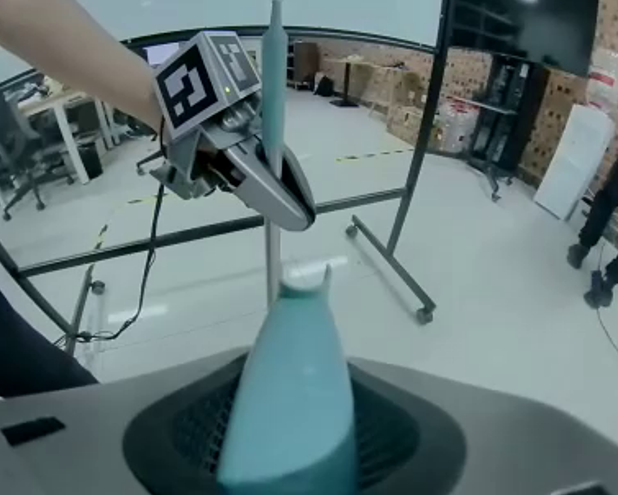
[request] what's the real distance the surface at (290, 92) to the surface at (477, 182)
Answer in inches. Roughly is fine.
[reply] roughly 162 inches
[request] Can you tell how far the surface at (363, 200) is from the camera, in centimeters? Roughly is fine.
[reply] roughly 73 centimeters
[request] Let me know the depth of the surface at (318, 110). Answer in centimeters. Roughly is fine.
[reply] roughly 324 centimeters
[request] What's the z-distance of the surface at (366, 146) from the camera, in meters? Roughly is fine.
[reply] roughly 2.18 meters
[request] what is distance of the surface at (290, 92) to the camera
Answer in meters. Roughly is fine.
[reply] roughly 4.44 meters
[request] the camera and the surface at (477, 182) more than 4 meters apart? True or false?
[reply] false
